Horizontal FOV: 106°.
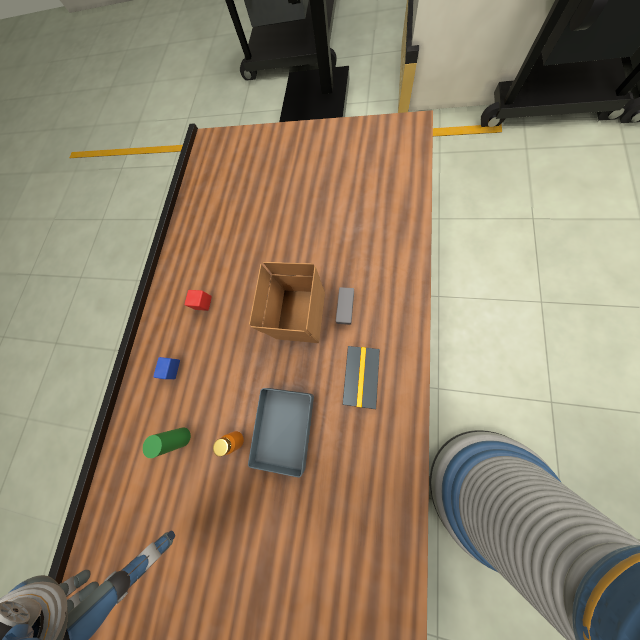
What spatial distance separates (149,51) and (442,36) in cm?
340.8

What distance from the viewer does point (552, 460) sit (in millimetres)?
1293

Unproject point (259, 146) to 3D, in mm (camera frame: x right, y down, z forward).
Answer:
(-265, -761, 1050)

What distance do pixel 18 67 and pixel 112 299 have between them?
13.879ft

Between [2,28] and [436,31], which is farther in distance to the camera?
[2,28]

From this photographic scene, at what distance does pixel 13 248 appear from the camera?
2.391 m

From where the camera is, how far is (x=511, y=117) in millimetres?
1756

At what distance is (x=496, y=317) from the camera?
1.517 m

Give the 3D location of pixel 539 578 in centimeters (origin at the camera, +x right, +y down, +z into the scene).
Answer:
(63.2, 74.4, 68.9)

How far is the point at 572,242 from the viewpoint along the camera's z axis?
1.556 metres

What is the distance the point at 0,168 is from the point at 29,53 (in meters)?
2.063

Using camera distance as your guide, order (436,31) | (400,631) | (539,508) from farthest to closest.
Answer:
(436,31) → (539,508) → (400,631)

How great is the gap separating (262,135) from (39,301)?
2.612m

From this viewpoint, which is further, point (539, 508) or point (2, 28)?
point (2, 28)

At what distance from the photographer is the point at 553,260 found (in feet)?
5.076

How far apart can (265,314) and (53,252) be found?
293.0 centimetres

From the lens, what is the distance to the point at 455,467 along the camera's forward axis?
3.890 ft

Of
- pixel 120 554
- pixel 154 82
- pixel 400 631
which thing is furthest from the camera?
pixel 154 82

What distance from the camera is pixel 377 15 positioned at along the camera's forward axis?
238.8 centimetres

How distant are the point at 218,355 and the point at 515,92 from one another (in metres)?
2.518

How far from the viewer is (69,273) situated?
2188 mm

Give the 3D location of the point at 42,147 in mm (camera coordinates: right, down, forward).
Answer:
(-3169, -1970, 2734)

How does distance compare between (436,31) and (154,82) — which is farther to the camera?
(154,82)
